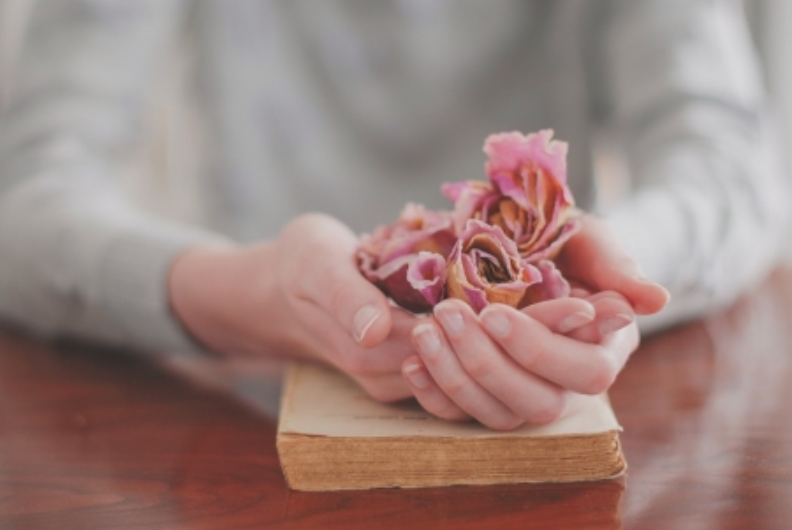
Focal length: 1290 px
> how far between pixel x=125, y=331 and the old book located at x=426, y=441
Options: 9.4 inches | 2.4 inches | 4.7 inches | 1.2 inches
9.4 inches
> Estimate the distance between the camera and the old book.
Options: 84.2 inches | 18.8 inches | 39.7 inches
18.8 inches
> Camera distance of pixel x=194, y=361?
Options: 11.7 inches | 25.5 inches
25.5 inches
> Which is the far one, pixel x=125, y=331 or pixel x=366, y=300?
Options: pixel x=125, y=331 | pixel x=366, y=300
pixel x=125, y=331
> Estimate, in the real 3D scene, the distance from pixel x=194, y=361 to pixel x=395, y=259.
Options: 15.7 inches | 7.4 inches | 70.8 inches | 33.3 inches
7.4 inches
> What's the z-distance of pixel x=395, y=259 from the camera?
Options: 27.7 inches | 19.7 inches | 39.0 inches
19.7 inches
